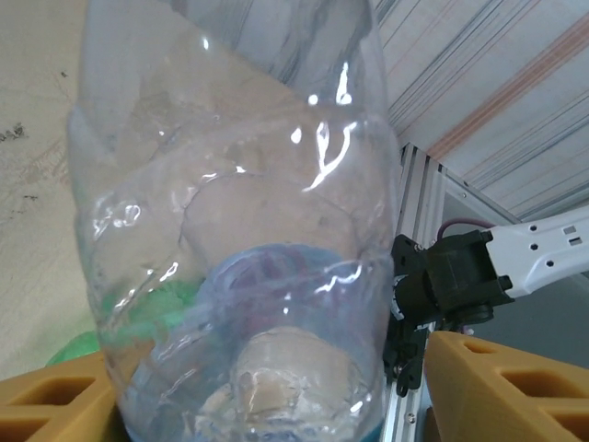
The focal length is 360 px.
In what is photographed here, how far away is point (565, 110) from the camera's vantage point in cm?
52.6

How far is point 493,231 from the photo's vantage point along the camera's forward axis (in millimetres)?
348

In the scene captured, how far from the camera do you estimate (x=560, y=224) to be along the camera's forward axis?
0.32 metres

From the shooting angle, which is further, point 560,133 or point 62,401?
point 560,133

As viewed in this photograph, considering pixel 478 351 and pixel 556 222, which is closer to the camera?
pixel 478 351

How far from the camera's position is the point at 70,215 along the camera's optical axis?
0.34 meters

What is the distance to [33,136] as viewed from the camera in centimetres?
35.8

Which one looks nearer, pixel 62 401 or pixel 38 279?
pixel 62 401

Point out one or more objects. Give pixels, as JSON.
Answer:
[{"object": "clear bottle", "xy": [239, 229]}]

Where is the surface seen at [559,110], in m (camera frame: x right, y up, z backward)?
(0.400, 0.162, -0.529)

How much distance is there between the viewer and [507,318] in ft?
1.77

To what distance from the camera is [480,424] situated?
68 mm

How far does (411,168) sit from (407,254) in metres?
0.19

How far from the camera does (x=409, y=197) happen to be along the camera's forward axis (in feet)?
1.90

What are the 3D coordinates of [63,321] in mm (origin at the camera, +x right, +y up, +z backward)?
(-191, -87, -299)

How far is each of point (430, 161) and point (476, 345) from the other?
62.4 centimetres

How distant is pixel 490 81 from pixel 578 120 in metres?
0.14

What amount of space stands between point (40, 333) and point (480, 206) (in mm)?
676
